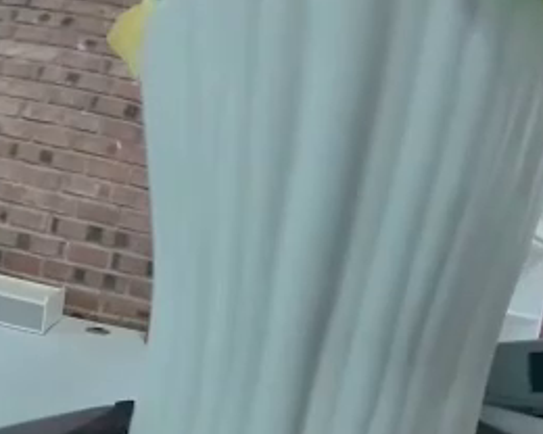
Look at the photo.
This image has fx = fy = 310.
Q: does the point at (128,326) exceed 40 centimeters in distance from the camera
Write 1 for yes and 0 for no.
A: 1
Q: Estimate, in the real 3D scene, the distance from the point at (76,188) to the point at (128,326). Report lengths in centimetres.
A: 42.8 centimeters or so.
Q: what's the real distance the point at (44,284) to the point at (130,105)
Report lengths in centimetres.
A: Roughly 58.3 centimeters.
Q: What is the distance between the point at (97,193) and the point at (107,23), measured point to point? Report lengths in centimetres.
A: Roughly 55.7 centimeters in a straight line.
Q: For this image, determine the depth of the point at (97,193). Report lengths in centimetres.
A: 85.0 centimeters from the camera.
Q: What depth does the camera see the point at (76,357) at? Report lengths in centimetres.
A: 55.6 centimeters, roughly.
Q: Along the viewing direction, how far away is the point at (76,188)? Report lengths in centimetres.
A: The point at (76,188) sits about 83.5 centimeters away.
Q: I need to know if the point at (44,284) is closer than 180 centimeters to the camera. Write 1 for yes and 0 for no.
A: 1
